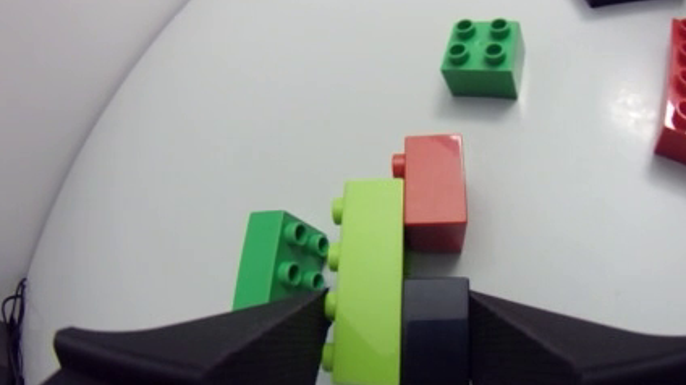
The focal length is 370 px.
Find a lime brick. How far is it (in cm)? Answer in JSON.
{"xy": [366, 256], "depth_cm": 10.9}
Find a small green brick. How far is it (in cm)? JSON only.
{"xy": [481, 68], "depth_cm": 14.0}
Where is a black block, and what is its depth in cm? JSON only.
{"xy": [434, 308], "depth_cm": 10.0}
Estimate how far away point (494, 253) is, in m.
0.130
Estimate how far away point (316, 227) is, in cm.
16.8
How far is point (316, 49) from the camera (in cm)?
22.5
